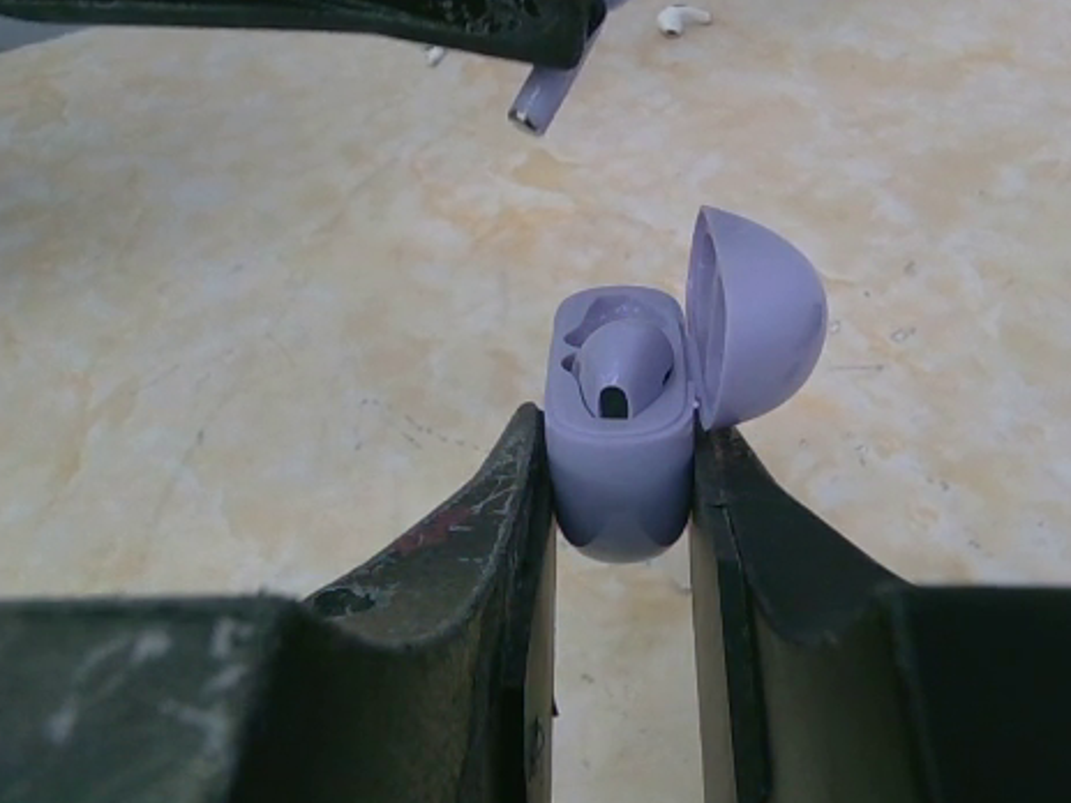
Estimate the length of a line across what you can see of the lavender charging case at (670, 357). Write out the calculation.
Real size ≈ 4.6 cm
Edges: (556, 498), (772, 233)
Size in pixels = √((772 - 556)² + (498 - 233)²) = 342 px
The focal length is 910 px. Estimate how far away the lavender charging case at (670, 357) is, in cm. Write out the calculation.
Distance from the camera = focal length × real size / size in pixels = 910 × 4.6 / 342 = 12.2 cm
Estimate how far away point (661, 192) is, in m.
0.41
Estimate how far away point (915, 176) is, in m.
0.41
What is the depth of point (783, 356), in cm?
11.5
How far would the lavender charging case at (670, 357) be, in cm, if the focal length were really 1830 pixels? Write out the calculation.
Distance from the camera = focal length × real size / size in pixels = 1830 × 4.6 / 342 = 24.6 cm
